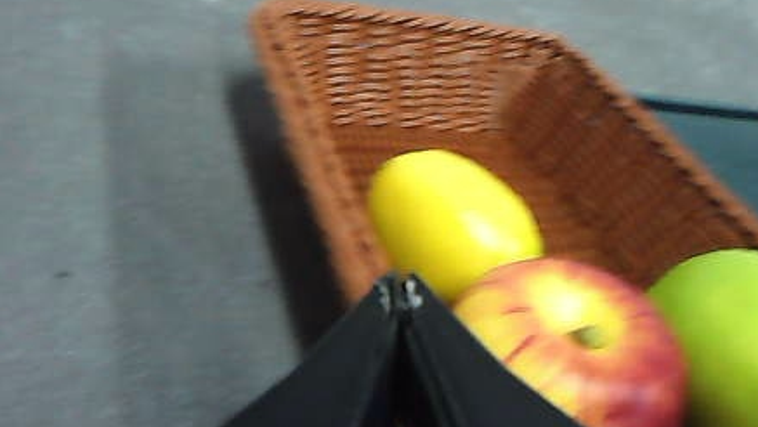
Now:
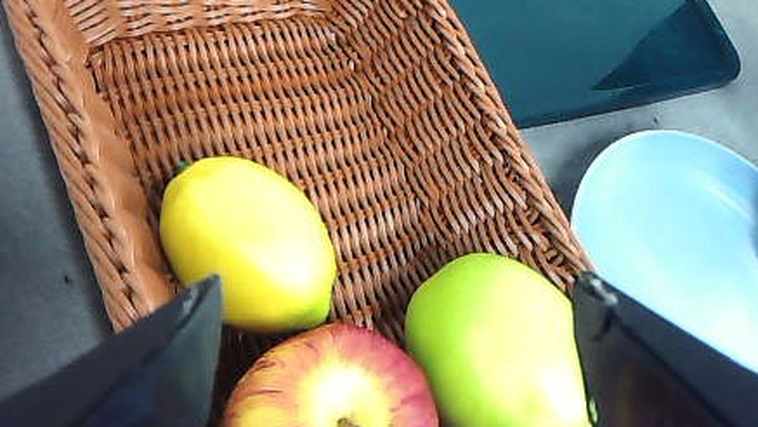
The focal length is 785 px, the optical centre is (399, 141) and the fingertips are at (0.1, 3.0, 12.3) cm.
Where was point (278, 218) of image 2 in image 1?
[486, 196]
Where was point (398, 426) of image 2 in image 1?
[637, 338]
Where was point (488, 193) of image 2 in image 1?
[703, 244]
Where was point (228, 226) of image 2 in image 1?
[439, 191]
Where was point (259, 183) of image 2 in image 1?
[467, 169]
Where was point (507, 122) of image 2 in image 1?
[713, 177]
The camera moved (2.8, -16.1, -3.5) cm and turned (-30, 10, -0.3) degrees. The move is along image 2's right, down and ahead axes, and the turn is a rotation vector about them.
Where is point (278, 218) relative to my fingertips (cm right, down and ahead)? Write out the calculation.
In image 1: (486, 196)
Lens distortion: small
Corrected for the turn = (486, 196) rotated by (30, -10, 0.3) degrees = (348, -242)
Parallax in y = -242 - 218 = -460 px
Pixels from centre = -242 - 141 = -383 px
Depth = (focal length × move down - pixels from centre × move ahead) / parallax = (785 × (-16.1) - (-383) × (-3.5)) / (-460) = (-12638.5 - 1340.5) / (-460) = -13979 / (-460) = 30.4 cm
Right of the camera = (x - centre x) × depth / focal length = (278 - 399) × 30.4 / 785 = -4.7 cm
Down from the camera = (y - centre y) × depth / focal length = (218 - 141) × 30.4 / 785 = 3.0 cm
Offset = (right, down, depth) - fingertips = (-4.7, 3.0, 30.4) - (0.1, 3.0, 12.3) = (-4.8, 0.0, 18.1) cm
Between the fingers? no
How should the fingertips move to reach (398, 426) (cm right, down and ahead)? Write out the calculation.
In image 1: (637, 338)
Lens distortion: small
Corrected for the turn = (637, 338) rotated by (30, -10, 0.3) degrees = (492, -83)
Parallax in y = -83 - 426 = -509 px
Pixels from centre = -83 - 141 = -224 px
Depth = (focal length × move down - pixels from centre × move ahead) / parallax = (785 × (-16.1) - (-224) × (-3.5)) / (-509) = (-12638.5 - 784) / (-509) = -13422.5 / (-509) = 26.4 cm
Right of the camera = (x - centre x) × depth / focal length = (398 - 399) × 26.4 / 785 = 0.0 cm
Down from the camera = (y - centre y) × depth / focal length = (426 - 141) × 26.4 / 785 = 9.6 cm
Offset = (right, down, depth) - fingertips = (0.0, 9.6, 26.4) - (0.1, 3.0, 12.3) = (-0.1, 6.6, 14.1) cm
Between the fingers? no
